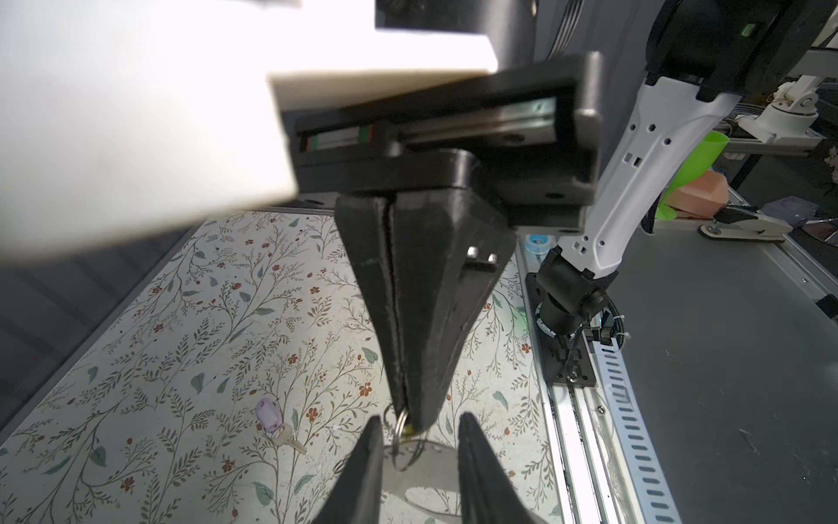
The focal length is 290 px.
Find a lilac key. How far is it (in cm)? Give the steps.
Location: (269, 413)
Opposite edges: (258, 402), (278, 428)
Size in the image = √((278 − 258)² + (428 − 402)²) = 33 px
Physical size ≈ 4.7 cm
Depth = focal length × physical size ÷ size in the image = 290 × 4.7 ÷ 33 = 41.3 cm
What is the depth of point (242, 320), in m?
0.504
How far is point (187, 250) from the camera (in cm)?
62.2
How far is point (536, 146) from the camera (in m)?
0.081
